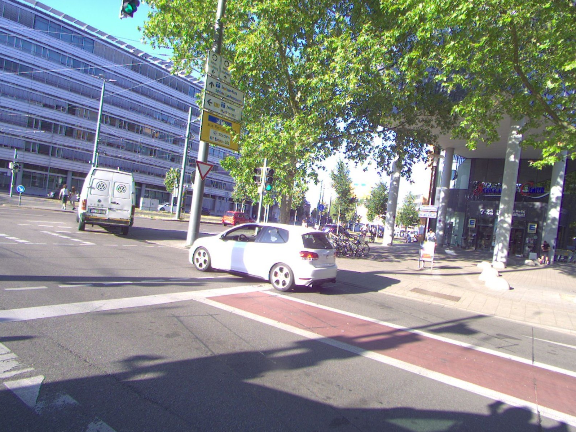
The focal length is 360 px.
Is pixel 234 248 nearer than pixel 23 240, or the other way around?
pixel 234 248

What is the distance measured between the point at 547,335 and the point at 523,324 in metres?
0.79

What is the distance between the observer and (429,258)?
16.4m

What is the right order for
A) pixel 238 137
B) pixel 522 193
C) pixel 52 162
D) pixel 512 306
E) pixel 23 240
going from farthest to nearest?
1. pixel 52 162
2. pixel 522 193
3. pixel 238 137
4. pixel 23 240
5. pixel 512 306

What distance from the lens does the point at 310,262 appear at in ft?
25.2

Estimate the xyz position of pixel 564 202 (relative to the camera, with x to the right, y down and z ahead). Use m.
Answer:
(26.07, -1.21, 32.05)

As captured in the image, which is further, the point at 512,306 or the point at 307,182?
the point at 307,182

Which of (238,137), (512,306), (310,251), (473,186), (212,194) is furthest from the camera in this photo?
(212,194)

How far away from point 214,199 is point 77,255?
72465 millimetres

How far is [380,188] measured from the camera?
45215 mm

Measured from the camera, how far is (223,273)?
947 centimetres

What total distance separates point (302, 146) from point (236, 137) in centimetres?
277

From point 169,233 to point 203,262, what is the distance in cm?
1164

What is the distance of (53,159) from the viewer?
54709 millimetres

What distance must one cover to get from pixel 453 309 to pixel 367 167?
410 inches

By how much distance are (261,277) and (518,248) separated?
122 feet

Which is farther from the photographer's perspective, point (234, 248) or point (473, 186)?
point (473, 186)

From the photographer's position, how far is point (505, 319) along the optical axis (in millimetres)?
7664

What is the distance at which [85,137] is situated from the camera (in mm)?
57773

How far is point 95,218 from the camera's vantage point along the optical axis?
14.4m

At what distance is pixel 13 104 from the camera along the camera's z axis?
50982mm

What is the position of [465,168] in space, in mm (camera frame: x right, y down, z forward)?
(19805, -5091, 38811)

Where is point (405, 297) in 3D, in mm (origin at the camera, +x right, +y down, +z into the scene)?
(3025, 2023, 8968)
